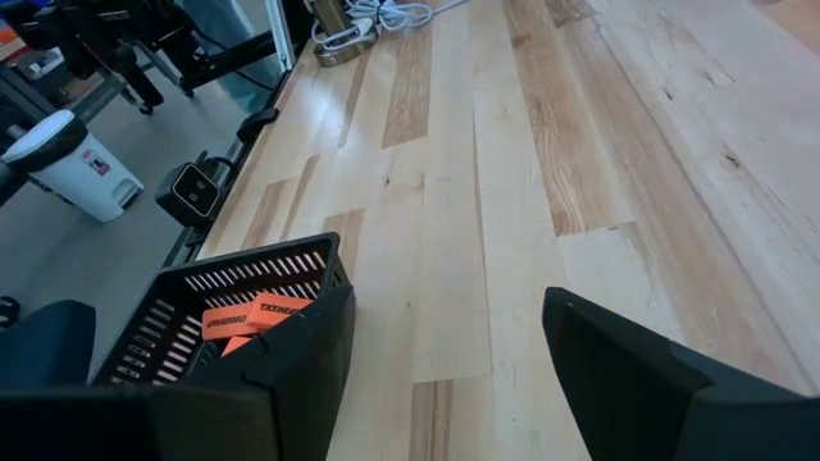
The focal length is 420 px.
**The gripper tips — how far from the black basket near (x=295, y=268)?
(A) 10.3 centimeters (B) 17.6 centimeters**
B

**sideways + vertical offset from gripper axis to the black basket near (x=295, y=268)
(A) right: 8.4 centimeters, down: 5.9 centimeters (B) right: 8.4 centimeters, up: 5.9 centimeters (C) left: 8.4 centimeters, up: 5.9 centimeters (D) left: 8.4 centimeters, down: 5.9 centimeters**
D

